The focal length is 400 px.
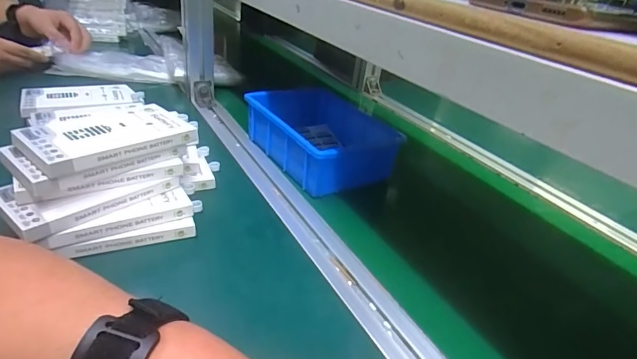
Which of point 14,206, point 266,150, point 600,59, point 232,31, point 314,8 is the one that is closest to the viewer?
point 600,59

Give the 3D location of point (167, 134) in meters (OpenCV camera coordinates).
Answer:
(-0.145, -0.043, 0.386)

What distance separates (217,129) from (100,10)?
65.7 centimetres

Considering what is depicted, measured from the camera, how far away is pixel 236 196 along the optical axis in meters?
0.46

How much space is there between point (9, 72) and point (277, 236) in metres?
0.58

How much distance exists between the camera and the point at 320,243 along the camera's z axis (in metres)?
0.41

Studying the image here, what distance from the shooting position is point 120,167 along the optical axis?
14.12 inches

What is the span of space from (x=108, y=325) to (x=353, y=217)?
302 mm

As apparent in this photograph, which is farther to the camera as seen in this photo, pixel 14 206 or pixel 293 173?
pixel 293 173

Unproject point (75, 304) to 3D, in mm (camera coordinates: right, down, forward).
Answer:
(-136, 70, 225)

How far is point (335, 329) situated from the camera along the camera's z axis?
1.037 feet

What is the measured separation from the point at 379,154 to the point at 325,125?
157mm

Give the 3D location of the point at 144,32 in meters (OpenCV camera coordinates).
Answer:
(-0.460, -0.387, 1.062)

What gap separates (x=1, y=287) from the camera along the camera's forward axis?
22.2 cm

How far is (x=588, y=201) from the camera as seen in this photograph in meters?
0.55

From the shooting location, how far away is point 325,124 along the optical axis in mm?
611

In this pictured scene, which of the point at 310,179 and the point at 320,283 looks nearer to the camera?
the point at 320,283

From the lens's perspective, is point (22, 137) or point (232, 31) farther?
point (232, 31)

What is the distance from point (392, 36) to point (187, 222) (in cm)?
24.8

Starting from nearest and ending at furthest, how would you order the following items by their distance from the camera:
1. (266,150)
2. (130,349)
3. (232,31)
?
(130,349)
(266,150)
(232,31)

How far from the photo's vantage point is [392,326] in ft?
1.07

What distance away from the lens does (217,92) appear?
0.75 meters

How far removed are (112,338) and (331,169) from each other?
0.29 meters
